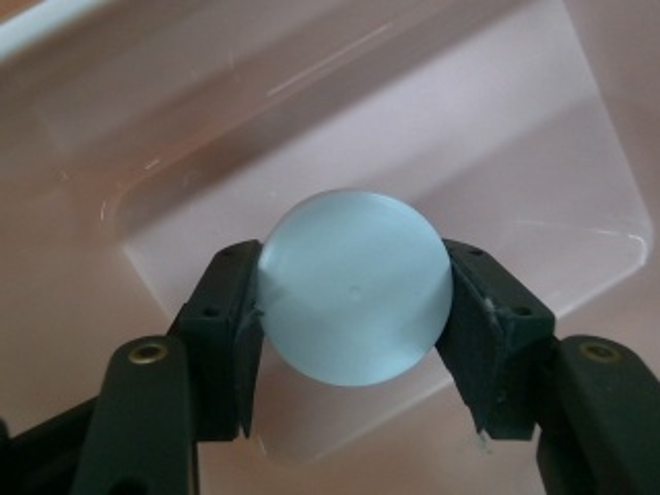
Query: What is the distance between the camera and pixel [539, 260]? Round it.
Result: approx. 0.21 meters
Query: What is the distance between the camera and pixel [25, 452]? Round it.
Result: approx. 0.06 meters
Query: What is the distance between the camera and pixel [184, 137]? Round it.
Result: approx. 0.17 meters
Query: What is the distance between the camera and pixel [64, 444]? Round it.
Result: approx. 0.06 meters
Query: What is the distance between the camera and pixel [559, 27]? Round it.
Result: approx. 0.19 meters
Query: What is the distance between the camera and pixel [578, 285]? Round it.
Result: approx. 0.21 meters
